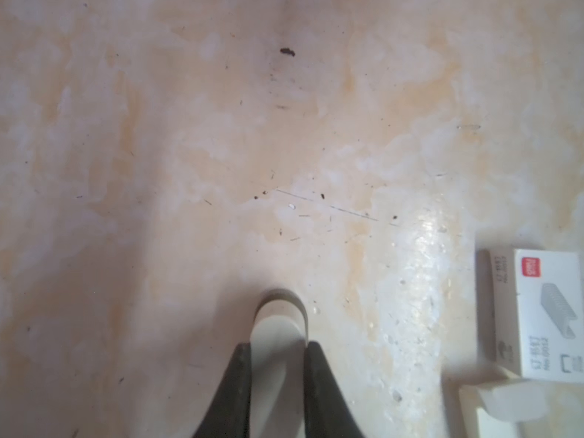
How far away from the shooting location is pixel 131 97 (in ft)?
0.470

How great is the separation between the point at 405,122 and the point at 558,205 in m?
0.091

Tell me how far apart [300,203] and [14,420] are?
0.186m

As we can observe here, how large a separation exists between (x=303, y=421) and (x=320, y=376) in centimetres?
2.5

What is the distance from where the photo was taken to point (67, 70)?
0.472ft

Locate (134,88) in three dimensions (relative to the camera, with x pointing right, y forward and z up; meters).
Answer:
(-0.095, 0.144, 0.073)

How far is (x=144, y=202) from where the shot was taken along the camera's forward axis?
138mm

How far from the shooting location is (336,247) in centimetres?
13.8

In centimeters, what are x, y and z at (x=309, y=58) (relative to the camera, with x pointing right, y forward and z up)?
(1.0, 14.8, 8.9)

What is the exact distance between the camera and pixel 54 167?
0.453 feet

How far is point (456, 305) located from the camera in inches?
5.41

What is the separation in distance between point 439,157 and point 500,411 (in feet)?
0.377

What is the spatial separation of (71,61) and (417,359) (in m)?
0.255

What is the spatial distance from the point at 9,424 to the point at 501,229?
279 mm

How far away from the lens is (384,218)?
14.1 centimetres

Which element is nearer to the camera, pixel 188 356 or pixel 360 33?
pixel 188 356

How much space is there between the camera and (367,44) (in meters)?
0.150

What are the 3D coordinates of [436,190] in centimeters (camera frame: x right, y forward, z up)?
(7.9, 14.3, 1.5)

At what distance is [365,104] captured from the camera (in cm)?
14.7
